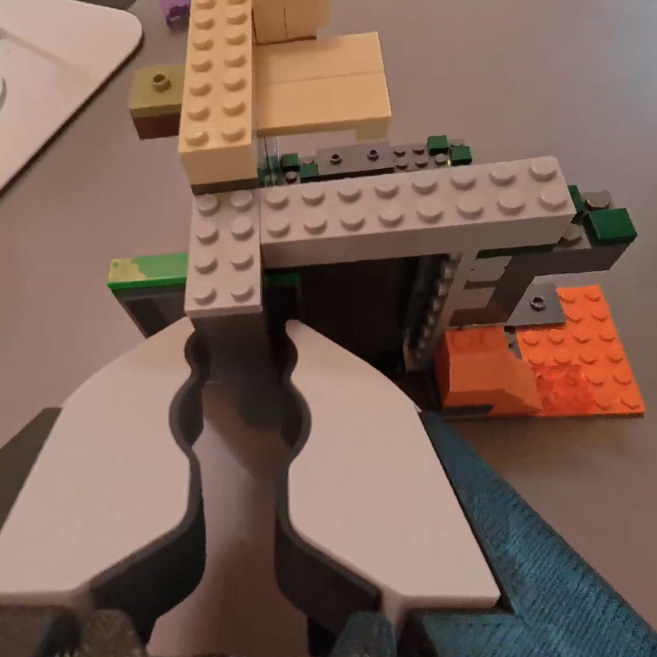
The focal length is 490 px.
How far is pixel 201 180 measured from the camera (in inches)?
4.42

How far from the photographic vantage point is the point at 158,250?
21.5 cm

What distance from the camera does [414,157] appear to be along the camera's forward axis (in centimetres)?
16.3

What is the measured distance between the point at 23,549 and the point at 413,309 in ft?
0.386

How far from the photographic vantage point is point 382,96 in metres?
0.127

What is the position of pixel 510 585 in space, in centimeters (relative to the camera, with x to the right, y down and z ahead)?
(2.3, 3.4, 6.7)

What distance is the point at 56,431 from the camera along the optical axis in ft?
0.260

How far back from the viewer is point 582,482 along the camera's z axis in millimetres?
167

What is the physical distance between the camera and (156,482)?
73mm

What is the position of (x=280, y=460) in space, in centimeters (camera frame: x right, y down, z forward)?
(-1.8, 4.6, 16.9)

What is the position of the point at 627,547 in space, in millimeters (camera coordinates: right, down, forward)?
(85, 65, 158)

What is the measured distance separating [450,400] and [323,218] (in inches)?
3.00

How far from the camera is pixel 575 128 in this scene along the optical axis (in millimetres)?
243

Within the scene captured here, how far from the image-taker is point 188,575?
0.070 metres
